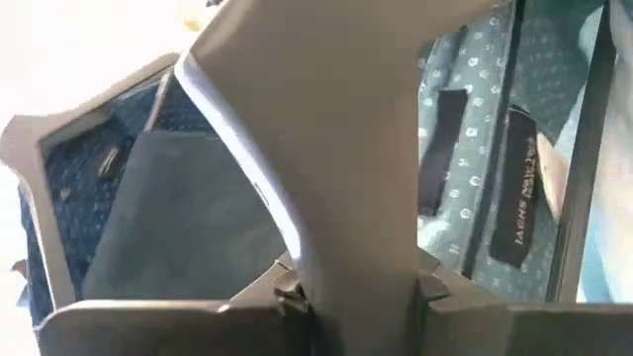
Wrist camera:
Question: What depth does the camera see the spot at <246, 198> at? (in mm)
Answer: 508 millimetres

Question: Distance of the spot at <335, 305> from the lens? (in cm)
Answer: 6.9 centimetres

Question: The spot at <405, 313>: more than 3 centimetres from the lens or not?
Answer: yes

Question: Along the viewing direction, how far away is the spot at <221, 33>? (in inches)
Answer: 2.4 inches

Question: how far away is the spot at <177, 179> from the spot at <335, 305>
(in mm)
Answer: 450 millimetres

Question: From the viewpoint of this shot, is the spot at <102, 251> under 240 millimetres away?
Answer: no

